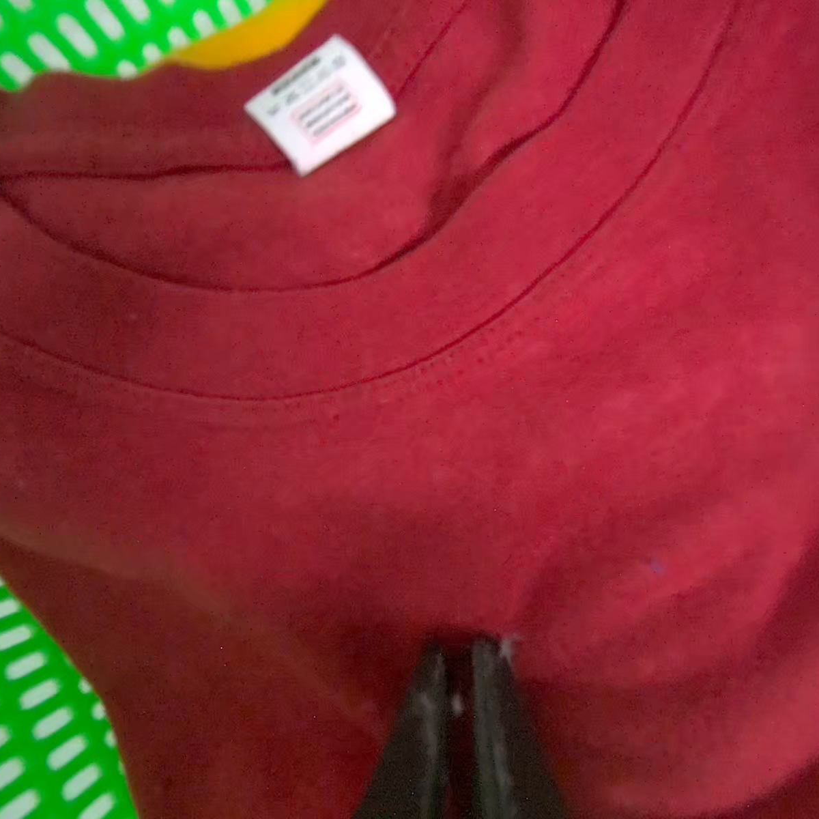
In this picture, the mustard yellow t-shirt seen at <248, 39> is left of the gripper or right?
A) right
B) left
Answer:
B
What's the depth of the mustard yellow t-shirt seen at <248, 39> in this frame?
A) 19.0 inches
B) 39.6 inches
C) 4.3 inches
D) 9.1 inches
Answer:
C
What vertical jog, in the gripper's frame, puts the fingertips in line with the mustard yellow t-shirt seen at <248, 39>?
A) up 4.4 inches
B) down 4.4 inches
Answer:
A
